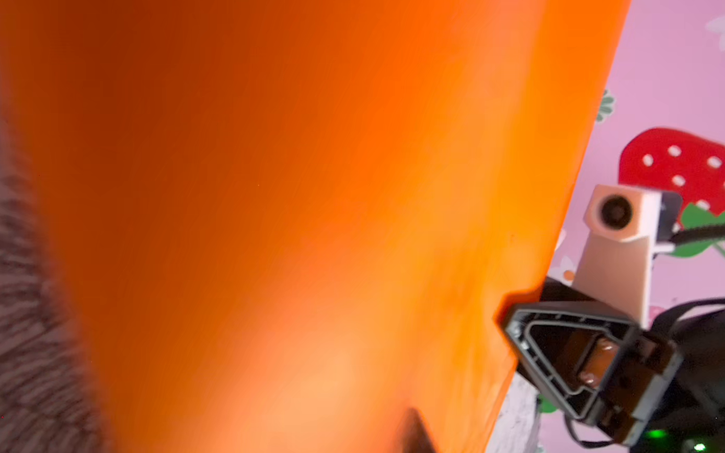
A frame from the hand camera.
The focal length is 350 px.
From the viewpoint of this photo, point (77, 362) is 7 cm away.
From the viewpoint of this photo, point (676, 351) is 20 cm away.
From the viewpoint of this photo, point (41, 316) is 6 cm away.
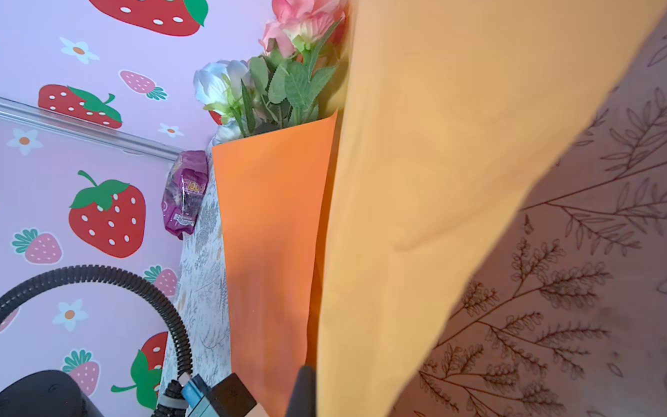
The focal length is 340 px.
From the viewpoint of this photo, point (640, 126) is 13 cm away.
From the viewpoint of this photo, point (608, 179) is 13 cm away.
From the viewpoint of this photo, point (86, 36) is 55 cm away.
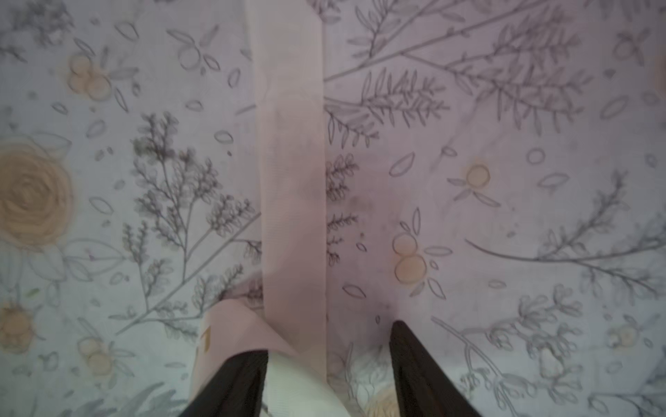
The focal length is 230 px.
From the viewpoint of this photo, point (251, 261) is 10 cm away.
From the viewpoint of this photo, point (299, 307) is 10 cm away.
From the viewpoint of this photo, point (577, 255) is 9 cm away.
